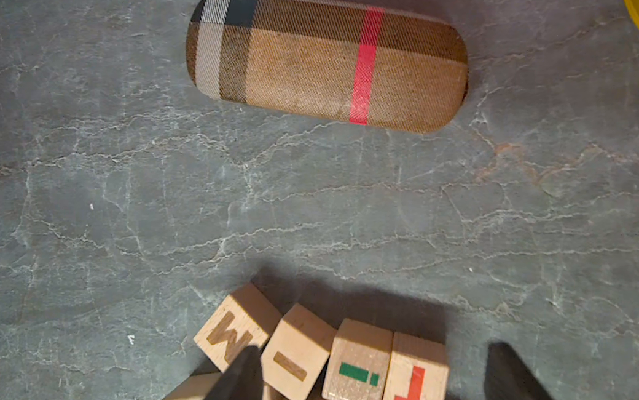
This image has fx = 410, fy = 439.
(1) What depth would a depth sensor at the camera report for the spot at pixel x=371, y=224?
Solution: about 248 mm
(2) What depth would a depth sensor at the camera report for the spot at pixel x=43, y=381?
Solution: about 297 mm
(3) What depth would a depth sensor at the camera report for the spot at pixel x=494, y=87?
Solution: about 229 mm
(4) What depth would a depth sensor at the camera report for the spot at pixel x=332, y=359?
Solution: about 224 mm
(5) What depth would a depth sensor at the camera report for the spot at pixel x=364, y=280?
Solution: about 250 mm
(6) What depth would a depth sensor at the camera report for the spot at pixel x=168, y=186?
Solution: about 277 mm
